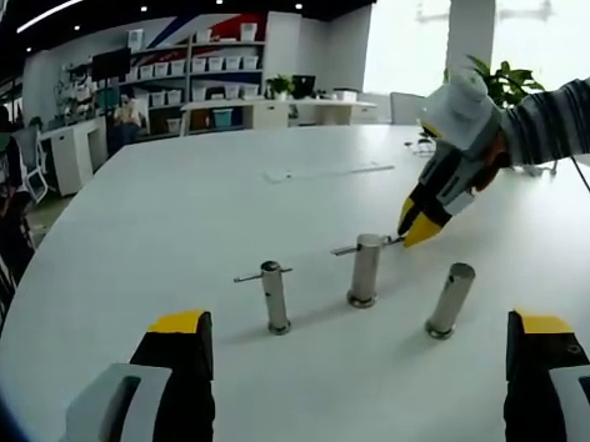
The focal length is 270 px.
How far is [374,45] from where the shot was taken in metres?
3.605

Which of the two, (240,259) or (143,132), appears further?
(143,132)

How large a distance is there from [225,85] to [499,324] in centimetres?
528.1

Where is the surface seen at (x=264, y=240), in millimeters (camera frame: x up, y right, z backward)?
(-23, -37, -315)

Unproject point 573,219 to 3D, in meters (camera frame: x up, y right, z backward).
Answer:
(-0.012, 0.575, -0.325)

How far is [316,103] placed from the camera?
10.059 feet

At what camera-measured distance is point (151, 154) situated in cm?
70.6

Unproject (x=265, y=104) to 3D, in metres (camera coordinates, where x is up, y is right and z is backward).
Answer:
(1.248, -0.362, -2.680)

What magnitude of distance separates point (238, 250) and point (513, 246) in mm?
360

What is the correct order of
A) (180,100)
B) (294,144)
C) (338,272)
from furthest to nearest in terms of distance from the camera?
(180,100)
(294,144)
(338,272)

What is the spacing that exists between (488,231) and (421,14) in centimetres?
386.3

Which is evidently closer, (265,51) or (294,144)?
(294,144)

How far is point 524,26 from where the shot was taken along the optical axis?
1.277 meters

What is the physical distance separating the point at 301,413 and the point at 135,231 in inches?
12.29

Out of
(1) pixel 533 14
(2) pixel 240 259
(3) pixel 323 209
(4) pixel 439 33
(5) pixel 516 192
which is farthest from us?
(4) pixel 439 33

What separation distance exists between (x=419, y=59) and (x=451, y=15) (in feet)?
2.804

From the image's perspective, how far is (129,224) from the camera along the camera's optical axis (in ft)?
1.124

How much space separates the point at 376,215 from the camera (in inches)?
14.50

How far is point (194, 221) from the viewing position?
353 millimetres

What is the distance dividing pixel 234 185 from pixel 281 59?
531.1cm

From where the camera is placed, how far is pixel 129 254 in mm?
281

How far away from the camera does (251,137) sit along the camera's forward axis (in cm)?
86.1

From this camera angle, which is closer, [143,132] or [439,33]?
[439,33]
